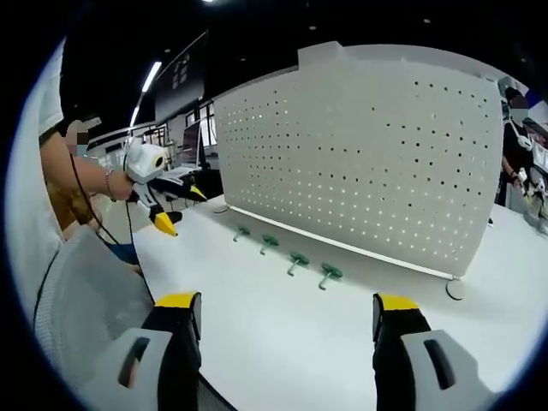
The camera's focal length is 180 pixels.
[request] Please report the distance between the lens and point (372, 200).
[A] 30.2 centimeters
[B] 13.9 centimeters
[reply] [A]
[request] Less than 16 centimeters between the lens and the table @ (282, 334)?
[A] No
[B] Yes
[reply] [A]
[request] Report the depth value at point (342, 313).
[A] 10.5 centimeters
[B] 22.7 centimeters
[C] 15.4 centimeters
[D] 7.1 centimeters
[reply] [B]
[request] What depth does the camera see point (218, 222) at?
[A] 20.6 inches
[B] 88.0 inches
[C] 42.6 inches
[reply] [A]
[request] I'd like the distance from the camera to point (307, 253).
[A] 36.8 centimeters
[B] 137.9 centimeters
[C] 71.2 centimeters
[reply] [A]
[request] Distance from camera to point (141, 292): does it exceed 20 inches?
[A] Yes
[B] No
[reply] [B]
